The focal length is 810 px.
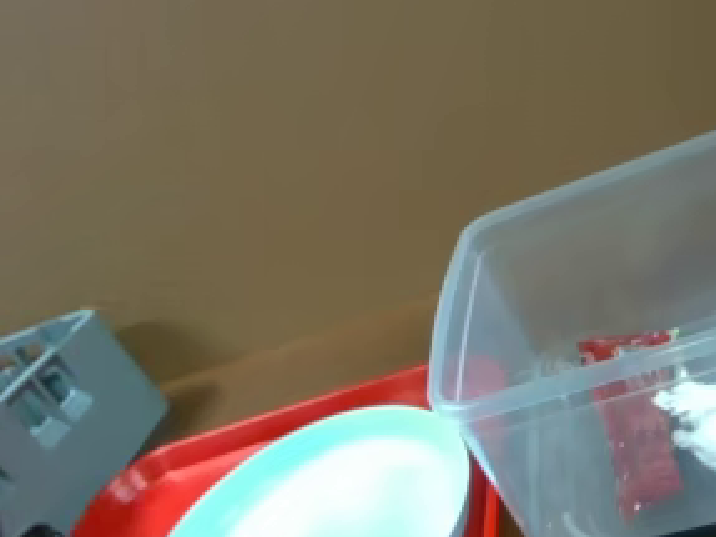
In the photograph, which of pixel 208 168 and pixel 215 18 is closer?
pixel 215 18

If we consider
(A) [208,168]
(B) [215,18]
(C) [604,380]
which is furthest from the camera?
(A) [208,168]

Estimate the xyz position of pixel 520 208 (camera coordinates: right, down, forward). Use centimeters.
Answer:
(8.7, -3.2, 42.5)

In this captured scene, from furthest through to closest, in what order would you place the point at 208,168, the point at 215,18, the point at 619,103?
the point at 208,168 → the point at 215,18 → the point at 619,103

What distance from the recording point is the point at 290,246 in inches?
25.99

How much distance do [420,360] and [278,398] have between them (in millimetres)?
119

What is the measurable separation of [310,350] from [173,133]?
0.198 m

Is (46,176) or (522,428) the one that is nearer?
(522,428)

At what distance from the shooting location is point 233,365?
71.3cm

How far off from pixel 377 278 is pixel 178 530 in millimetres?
261

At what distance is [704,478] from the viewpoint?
0.921ft

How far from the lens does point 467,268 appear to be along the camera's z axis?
0.396 meters

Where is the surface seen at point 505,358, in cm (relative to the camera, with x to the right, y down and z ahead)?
(7.1, 4.3, 38.4)

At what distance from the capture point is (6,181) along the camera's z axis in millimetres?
688

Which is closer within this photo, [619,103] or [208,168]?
[619,103]

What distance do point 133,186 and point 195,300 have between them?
0.350 ft

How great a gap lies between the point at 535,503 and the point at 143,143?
0.453 meters

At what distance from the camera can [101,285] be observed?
0.715m

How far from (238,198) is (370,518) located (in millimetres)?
311

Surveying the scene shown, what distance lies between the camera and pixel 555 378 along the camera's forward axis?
0.273 m

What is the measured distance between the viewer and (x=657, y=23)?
52.8 cm

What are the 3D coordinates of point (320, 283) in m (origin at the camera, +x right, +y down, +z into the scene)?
(-0.028, 0.012, 0.669)

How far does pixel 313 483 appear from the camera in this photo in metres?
0.474
